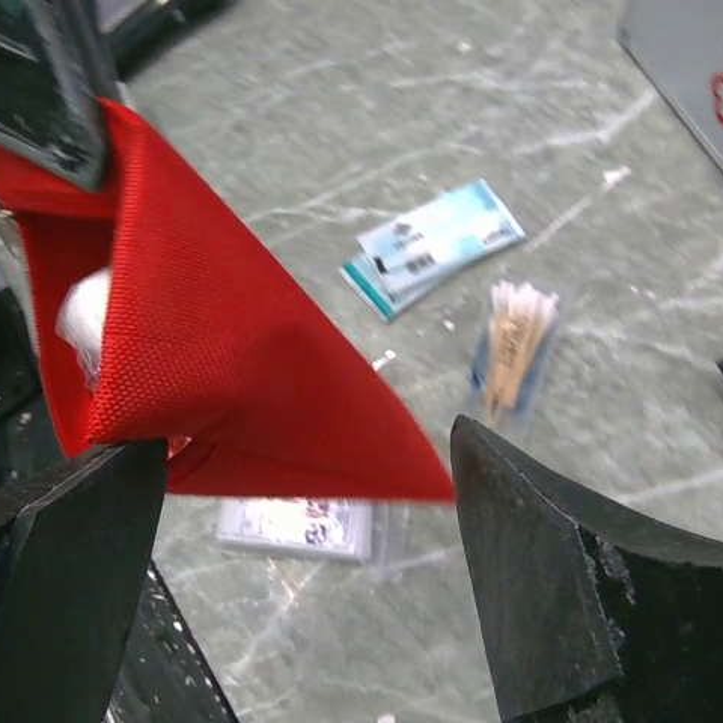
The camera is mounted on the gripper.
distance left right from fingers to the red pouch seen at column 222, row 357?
left by 0.7 inches
